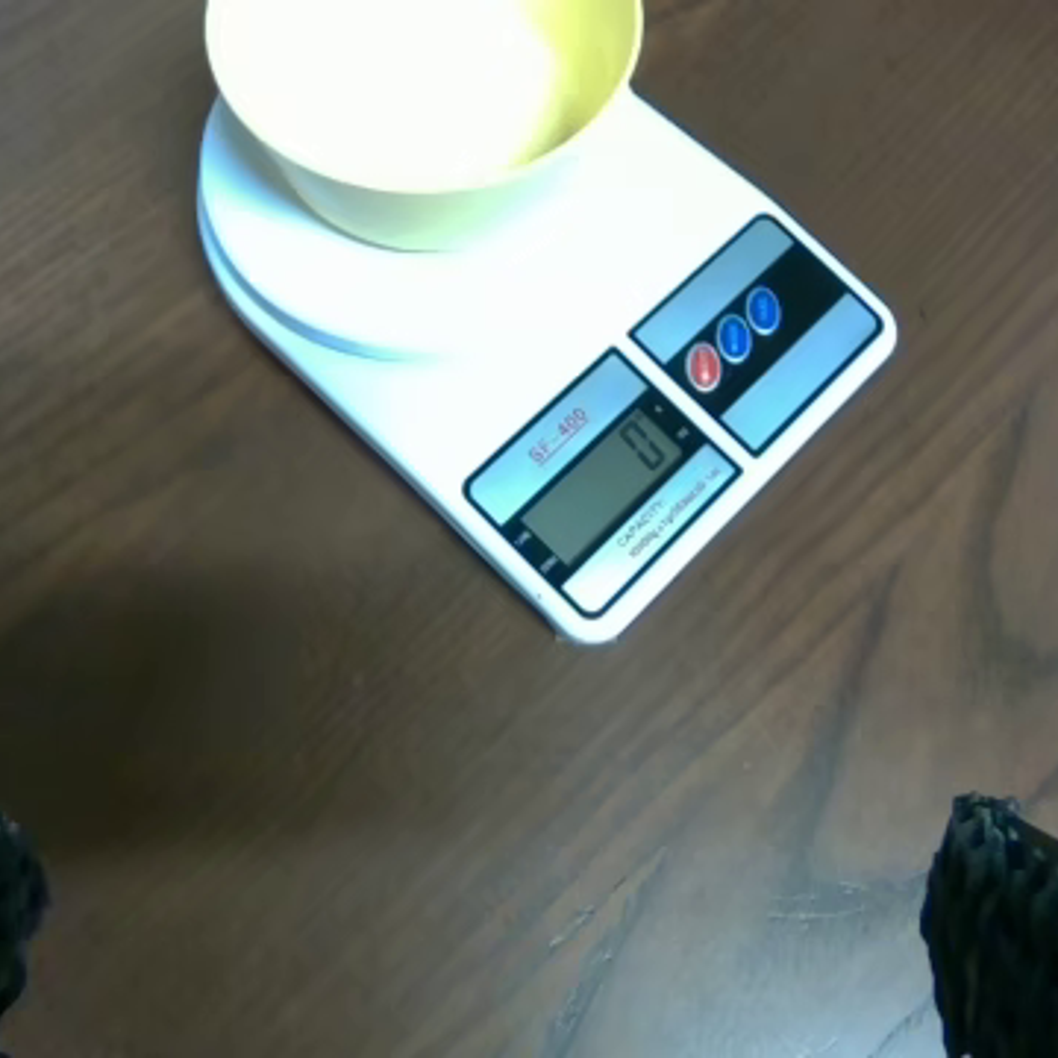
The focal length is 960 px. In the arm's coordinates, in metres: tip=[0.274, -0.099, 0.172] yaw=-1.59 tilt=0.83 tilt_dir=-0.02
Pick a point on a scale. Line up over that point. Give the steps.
Scale: at (586, 368)
Going straight down, the gripper lands at: (487, 891)
Gap right in the image ≈ 0.029 m
Gap up in the image ≈ 0.150 m
Image right, in the arm's axes = (cos(yaw), sin(yaw)) = (cos(-1.59), sin(-1.59)) = (-0.019, -1.000)
Image up, in the arm's axes = (-sin(yaw), cos(yaw)) = (1.000, -0.019)
Move = gap right × image right + gap up × image up = 0.029 × (-0.019, -1.000) + 0.150 × (1.000, -0.019) = (0.149, -0.032) m
New position = tip + move = (0.274, -0.099) + (0.149, -0.032) = (0.423, -0.131) m
Distance to move = √(0.149² + (-0.032)²) = 0.152 m
Already lined up (within 0.02 m)? 0.152 ≥ 0.02, so no
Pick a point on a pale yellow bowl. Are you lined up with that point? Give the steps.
Pale yellow bowl: at (415, 104)
Going straight down, the gripper lands at: (487, 891)
Gap right in the image ≈ -0.023 m
Gap up in the image ≈ 0.227 m
Image right, in the arm's axes = (cos(yaw), sin(yaw)) = (cos(-1.59), sin(-1.59)) = (-0.019, -1.000)
Image up, in the arm's axes = (-sin(yaw), cos(yaw)) = (1.000, -0.019)
Move = gap right × image right + gap up × image up = -0.023 × (-0.019, -1.000) + 0.227 × (1.000, -0.019) = (0.227, 0.019) m
New position = tip + move = (0.274, -0.099) + (0.227, 0.019) = (0.501, -0.080) m
Distance to move = √(0.227² + 0.019²) = 0.228 m
Lined up (within 0.02 m)? 0.228 ≥ 0.02, so no
